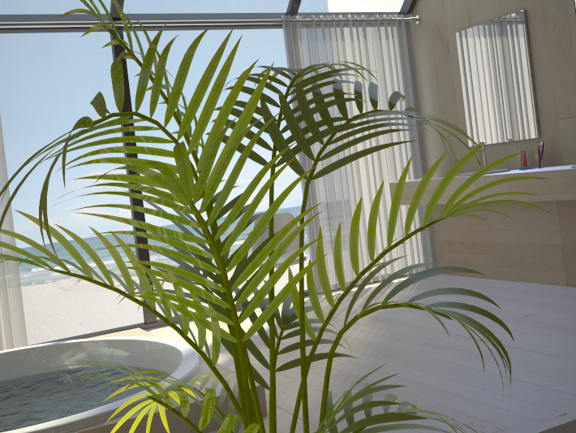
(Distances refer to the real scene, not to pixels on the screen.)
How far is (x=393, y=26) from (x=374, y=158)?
109 cm

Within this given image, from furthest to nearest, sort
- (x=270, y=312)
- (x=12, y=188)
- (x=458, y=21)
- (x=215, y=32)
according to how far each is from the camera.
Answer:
1. (x=215, y=32)
2. (x=12, y=188)
3. (x=458, y=21)
4. (x=270, y=312)

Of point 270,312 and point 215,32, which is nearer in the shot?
point 270,312

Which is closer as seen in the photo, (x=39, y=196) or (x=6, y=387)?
(x=6, y=387)

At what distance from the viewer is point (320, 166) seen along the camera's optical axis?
540 cm

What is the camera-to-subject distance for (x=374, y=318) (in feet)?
14.6

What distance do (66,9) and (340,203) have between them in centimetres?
1114

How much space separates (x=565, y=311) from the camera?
13.4 feet

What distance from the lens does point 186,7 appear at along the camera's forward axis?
1529 cm

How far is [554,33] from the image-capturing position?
187 inches

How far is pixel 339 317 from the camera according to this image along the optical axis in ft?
15.1

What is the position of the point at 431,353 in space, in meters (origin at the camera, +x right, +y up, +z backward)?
(0.68, -0.65, -3.51)

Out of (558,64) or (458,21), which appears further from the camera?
(458,21)

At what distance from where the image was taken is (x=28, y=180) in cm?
1424

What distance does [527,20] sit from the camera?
492 cm

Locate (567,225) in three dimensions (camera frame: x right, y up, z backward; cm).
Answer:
(178, -5, -472)

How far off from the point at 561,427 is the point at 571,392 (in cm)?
35

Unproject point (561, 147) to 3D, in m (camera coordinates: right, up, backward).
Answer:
(1.80, 0.46, -4.83)

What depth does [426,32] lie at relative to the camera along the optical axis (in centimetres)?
580

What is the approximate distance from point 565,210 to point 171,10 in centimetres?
1214

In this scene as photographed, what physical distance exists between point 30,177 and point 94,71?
102 inches

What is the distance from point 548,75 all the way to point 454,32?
95 cm

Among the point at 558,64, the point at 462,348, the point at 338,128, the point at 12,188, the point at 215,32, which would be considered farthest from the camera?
the point at 215,32
